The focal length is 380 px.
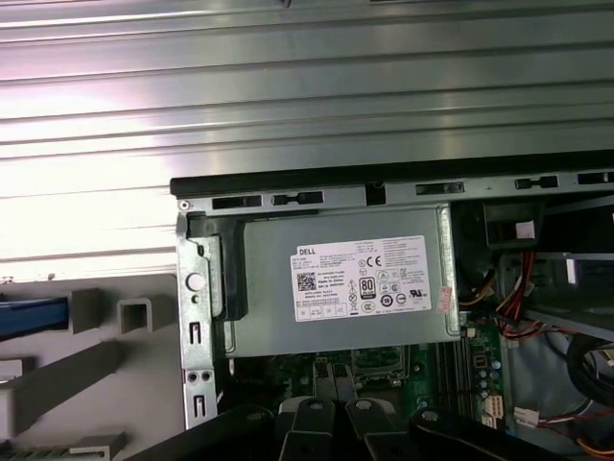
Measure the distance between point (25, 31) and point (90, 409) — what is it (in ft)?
1.259

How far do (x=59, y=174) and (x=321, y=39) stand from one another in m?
0.298

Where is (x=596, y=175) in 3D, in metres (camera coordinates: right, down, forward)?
(0.163, -0.034, 0.212)

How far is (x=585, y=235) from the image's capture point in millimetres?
260

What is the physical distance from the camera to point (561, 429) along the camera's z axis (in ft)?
1.178

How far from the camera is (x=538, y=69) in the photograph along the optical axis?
0.386 m

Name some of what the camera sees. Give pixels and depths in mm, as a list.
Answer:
- grey holder (106, 360): 347 mm

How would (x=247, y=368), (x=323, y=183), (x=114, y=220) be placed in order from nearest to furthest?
(x=323, y=183) < (x=247, y=368) < (x=114, y=220)

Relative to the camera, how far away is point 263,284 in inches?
8.47

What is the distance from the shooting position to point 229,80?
0.382 meters

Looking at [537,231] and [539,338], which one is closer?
[537,231]

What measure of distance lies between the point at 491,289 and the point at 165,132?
35.5 centimetres

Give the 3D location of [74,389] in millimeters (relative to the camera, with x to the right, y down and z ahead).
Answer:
(-184, 121, 296)

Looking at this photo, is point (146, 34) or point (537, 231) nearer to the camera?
point (537, 231)

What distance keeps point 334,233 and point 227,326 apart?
3.13 inches

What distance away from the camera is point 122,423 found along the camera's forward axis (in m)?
0.359

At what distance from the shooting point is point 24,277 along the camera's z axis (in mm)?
372

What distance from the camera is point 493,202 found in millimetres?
216
